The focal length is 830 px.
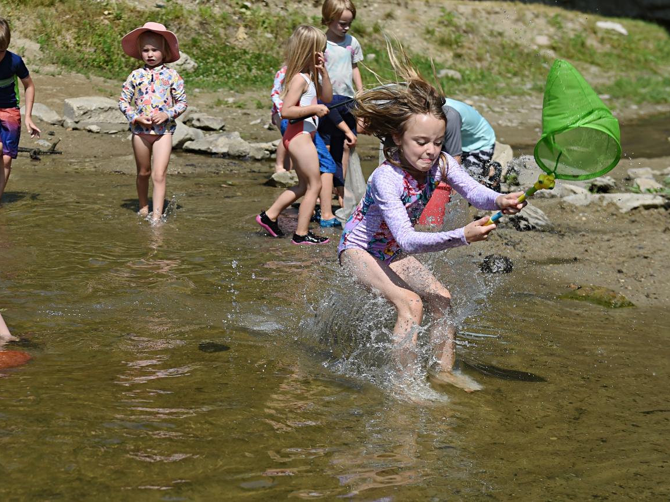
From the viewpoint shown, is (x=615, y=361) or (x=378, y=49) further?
(x=378, y=49)

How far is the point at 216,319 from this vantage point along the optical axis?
517 centimetres

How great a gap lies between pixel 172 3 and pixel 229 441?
49.3ft

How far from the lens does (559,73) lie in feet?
13.6

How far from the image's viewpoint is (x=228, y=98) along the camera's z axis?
14.1 meters

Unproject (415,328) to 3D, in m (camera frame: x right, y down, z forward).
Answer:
(0.42, 0.41, 4.34)

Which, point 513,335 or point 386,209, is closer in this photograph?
point 386,209

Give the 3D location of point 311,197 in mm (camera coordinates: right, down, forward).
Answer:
(-211, -477, 7287)

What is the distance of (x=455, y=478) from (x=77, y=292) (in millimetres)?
3173

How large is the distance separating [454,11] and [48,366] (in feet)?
63.0

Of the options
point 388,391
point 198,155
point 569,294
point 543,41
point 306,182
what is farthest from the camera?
point 543,41

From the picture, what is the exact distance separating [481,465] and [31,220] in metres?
5.30

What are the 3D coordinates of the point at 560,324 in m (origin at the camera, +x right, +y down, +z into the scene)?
(1.52, 0.50, 5.60)

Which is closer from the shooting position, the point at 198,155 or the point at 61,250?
the point at 61,250

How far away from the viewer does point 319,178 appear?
7.37m

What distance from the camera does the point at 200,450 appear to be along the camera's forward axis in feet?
11.0

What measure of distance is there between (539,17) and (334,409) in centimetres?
2142

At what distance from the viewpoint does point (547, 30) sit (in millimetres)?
22734

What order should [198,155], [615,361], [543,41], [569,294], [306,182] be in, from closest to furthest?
[615,361], [569,294], [306,182], [198,155], [543,41]

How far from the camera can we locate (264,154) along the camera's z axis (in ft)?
37.1

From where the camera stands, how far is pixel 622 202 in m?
8.68

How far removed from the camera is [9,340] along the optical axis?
4493 mm

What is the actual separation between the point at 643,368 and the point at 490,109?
12281mm
